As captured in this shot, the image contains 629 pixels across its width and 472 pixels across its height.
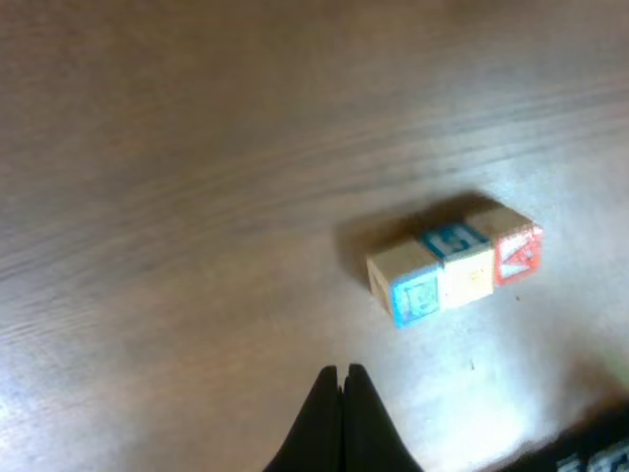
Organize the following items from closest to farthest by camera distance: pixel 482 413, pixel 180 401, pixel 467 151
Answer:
pixel 467 151 < pixel 180 401 < pixel 482 413

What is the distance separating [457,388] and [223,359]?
0.591ft

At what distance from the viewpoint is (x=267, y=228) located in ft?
0.679

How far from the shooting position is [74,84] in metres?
0.160

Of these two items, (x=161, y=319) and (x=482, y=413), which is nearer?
(x=161, y=319)

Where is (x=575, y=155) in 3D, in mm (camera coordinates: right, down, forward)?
(155, -48, 240)

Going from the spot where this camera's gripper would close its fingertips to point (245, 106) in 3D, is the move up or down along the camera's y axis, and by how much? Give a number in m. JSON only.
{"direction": "up", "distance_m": 0.087}

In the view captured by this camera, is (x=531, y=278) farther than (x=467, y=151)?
Yes

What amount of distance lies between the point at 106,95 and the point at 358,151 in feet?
0.347

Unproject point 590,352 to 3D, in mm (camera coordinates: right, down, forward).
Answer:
(235, 99, 342)

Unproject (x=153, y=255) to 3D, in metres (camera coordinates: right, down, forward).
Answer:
(-0.072, 0.009, 0.197)

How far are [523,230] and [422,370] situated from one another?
0.124 metres

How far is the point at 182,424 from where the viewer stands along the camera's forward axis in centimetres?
24.7

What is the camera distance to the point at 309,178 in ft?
0.660

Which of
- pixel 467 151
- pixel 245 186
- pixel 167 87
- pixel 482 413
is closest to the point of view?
pixel 167 87

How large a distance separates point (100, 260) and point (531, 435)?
15.29 inches

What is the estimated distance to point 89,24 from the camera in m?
0.153

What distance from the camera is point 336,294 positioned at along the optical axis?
0.776 ft

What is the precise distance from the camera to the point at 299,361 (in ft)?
0.824

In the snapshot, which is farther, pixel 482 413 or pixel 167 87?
pixel 482 413

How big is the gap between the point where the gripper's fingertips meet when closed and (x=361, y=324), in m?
0.160

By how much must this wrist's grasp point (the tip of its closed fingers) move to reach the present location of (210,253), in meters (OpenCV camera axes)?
(-0.055, -0.026, 0.110)

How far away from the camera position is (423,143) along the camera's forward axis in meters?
0.209

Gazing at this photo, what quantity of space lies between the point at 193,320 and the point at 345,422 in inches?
6.47

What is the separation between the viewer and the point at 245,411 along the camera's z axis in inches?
10.11

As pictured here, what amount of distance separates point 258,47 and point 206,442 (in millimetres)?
222

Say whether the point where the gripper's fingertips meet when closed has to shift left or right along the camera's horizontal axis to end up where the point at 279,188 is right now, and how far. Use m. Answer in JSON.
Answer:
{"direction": "left", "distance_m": 0.022}
